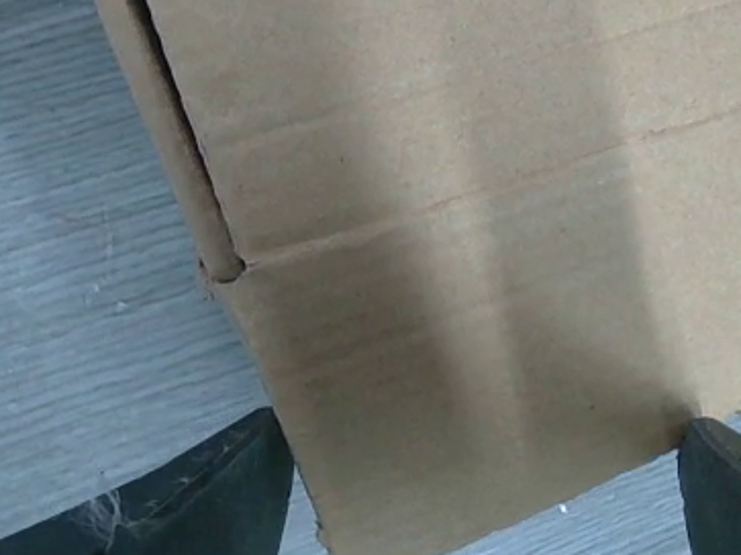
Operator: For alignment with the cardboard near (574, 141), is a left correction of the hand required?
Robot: no
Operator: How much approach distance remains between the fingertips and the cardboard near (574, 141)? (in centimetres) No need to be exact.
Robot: 2 cm
